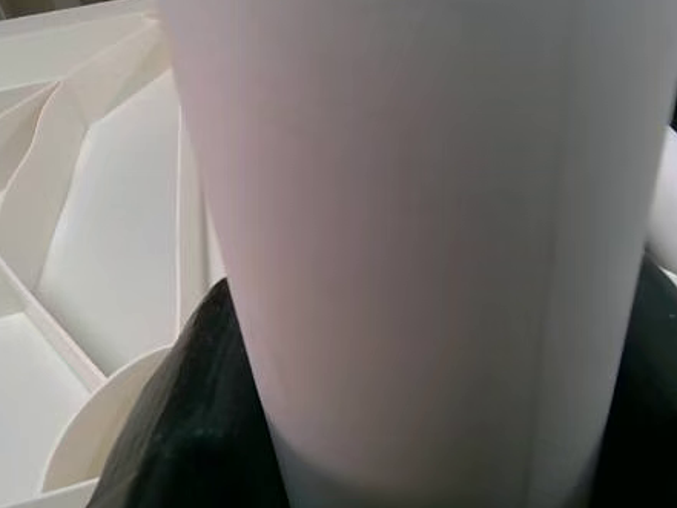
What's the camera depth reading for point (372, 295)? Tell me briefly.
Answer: 5.3 cm.
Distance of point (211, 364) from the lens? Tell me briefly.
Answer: Approximately 6.4 cm.
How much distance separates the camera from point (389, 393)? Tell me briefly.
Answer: The camera is 5.4 cm from point (389, 393).
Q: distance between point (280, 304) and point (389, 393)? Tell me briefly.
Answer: Just about 1.2 cm.
